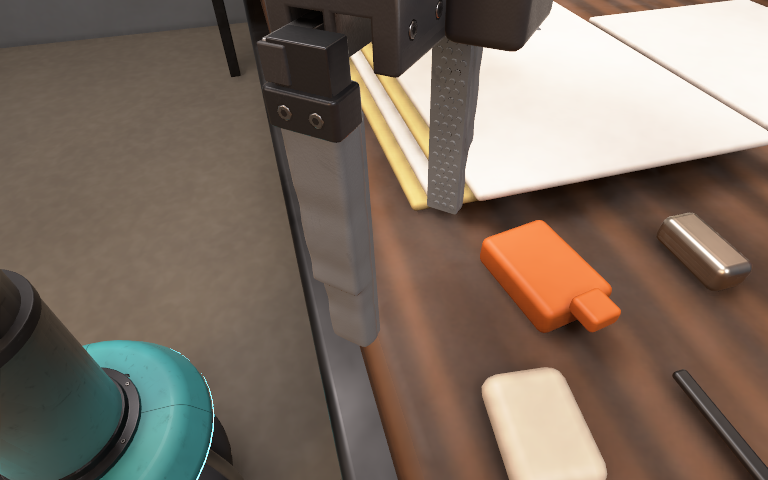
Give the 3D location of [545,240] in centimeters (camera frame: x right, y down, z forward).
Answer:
(10.4, 0.0, 29.7)

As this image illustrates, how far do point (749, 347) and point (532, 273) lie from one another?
129 millimetres

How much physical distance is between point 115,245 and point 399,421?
151.5cm

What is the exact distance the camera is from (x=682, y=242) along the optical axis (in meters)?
0.303

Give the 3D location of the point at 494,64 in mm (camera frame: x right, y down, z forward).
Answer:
(110, -175, 458)

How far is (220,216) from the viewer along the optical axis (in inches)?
61.89

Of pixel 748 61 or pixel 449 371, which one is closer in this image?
pixel 449 371

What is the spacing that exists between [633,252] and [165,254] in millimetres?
1421

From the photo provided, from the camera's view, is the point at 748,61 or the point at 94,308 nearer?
the point at 748,61

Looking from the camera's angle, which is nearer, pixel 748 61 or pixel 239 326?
pixel 748 61

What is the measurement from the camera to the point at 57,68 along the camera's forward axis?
239.5 centimetres

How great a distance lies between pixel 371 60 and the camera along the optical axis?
0.485m

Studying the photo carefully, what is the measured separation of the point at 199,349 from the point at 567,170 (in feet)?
3.675

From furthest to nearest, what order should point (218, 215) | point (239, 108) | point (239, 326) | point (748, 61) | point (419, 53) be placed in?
point (239, 108) → point (218, 215) → point (239, 326) → point (748, 61) → point (419, 53)

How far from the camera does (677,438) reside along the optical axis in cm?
22.8

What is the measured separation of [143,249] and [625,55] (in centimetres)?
143.6

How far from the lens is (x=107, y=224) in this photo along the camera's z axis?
1546mm

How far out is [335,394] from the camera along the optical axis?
0.979ft

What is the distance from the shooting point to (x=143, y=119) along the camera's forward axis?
2.028 metres

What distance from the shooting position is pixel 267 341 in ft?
4.002

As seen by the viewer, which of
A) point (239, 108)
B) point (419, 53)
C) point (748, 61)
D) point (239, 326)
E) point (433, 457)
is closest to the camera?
point (419, 53)

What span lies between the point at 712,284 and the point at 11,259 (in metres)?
1.788

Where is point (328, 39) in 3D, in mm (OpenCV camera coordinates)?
(-12, -44, 101)
